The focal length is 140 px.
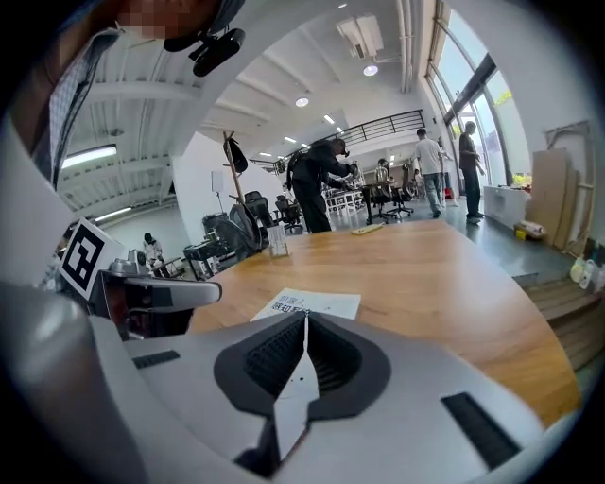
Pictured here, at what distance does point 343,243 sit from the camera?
618mm

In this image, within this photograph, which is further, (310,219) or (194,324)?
(310,219)

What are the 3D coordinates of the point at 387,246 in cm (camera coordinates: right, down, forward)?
(28.7, 1.2, 46.5)

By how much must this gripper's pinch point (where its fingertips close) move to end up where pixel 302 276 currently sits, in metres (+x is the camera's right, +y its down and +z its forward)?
(-0.001, 0.048, 0.313)

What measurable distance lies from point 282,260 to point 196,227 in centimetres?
301.2

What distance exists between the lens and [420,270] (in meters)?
0.280

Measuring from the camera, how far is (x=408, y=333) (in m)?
0.156

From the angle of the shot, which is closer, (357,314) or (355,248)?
(357,314)

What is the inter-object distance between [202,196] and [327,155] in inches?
114.32

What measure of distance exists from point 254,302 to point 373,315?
0.276 metres

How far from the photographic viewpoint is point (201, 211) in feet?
8.924

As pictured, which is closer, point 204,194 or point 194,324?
point 194,324

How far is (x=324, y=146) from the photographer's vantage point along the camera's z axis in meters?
1.367

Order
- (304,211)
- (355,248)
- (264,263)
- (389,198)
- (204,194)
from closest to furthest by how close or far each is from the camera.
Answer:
(355,248) → (264,263) → (304,211) → (389,198) → (204,194)

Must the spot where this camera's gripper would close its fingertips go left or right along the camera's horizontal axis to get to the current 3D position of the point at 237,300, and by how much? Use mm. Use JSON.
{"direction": "left", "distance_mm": 186}

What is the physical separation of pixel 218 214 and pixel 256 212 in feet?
3.523

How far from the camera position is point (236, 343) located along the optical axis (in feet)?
0.172

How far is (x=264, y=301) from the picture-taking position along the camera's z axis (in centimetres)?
33.8

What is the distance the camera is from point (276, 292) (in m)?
0.366

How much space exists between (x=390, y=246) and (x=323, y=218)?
1293 mm

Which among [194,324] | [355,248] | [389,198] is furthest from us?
[389,198]

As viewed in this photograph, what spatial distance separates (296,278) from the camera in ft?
1.375

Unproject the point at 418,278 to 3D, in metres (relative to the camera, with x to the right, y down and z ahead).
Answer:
(0.244, 0.077, 0.259)

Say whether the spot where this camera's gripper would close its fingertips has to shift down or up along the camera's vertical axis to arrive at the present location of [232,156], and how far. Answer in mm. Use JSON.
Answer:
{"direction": "up", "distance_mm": 732}

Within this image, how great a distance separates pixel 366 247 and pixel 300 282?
0.286 metres

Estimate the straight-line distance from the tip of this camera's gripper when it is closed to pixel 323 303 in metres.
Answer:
0.177

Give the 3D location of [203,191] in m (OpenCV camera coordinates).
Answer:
(-2.331, -1.174, 2.758)
